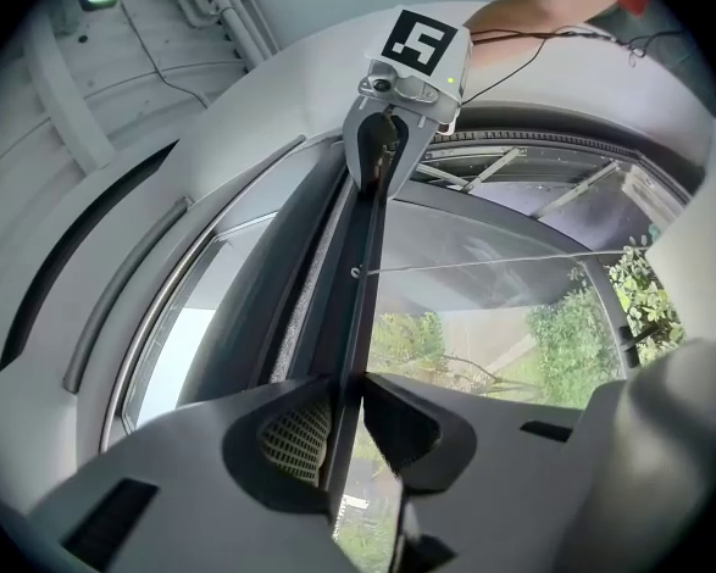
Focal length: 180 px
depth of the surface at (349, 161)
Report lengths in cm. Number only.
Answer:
18.0
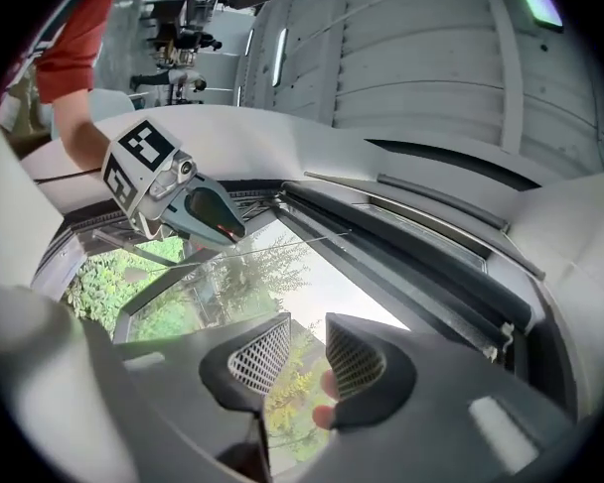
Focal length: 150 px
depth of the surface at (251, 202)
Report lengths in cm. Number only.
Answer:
48.9
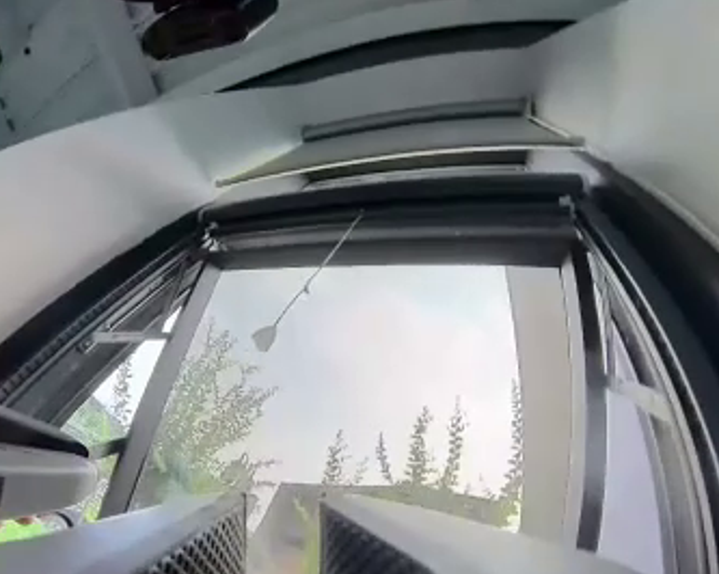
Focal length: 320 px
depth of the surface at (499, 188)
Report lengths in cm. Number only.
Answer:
47.9
